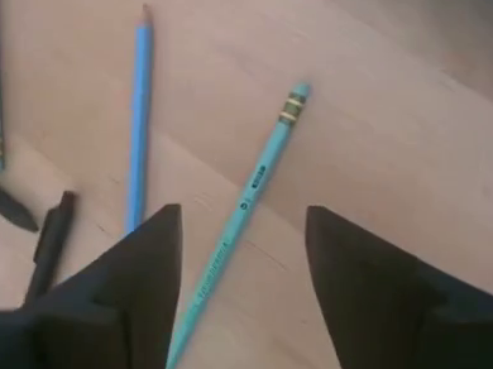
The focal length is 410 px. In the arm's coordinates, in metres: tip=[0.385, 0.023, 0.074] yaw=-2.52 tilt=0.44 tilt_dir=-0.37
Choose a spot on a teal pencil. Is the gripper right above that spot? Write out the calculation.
Teal pencil: pixel (255, 186)
Where the gripper would land: (283, 194)
Offset right in the image ≈ -0.013 m
Offset up in the image ≈ 0.004 m
Image right, in the arm's axes = (cos(yaw), sin(yaw)) = (cos(-2.52), sin(-2.52)) = (-0.813, -0.582)
Image up, in the arm's axes = (-sin(yaw), cos(yaw)) = (0.582, -0.813)
Move = offset right × image right + offset up × image up = -0.013 × (-0.813, -0.582) + 0.004 × (0.582, -0.813) = (0.013, 0.004) m
New position = tip + move = (0.385, 0.023) + (0.013, 0.004) = (0.398, 0.027) m
Distance to move = √(0.013² + 0.004²) = 0.014 m
Lined up (within 0.02 m)? 0.014 < 0.02, so yes
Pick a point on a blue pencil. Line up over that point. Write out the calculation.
Blue pencil: pixel (138, 118)
Where the gripper would land: (283, 194)
Offset right in the image ≈ -0.070 m
Offset up in the image ≈ 0.036 m
Image right, in the arm's axes = (cos(yaw), sin(yaw)) = (cos(-2.52), sin(-2.52)) = (-0.813, -0.582)
Image up, in the arm's axes = (-sin(yaw), cos(yaw)) = (0.582, -0.813)
Move = offset right × image right + offset up × image up = -0.070 × (-0.813, -0.582) + 0.036 × (0.582, -0.813) = (0.078, 0.011) m
New position = tip + move = (0.385, 0.023) + (0.078, 0.011) = (0.463, 0.034) m
Distance to move = √(0.078² + 0.011²) = 0.079 m
Lined up before moving (within 0.02 m)? 0.079 ≥ 0.02, so no
